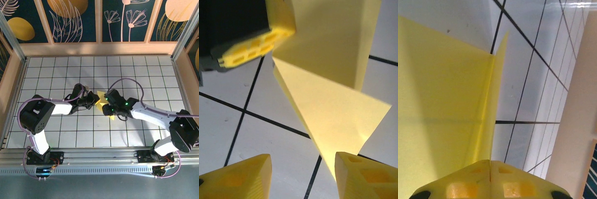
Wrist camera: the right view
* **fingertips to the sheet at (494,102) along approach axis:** 7.6 cm
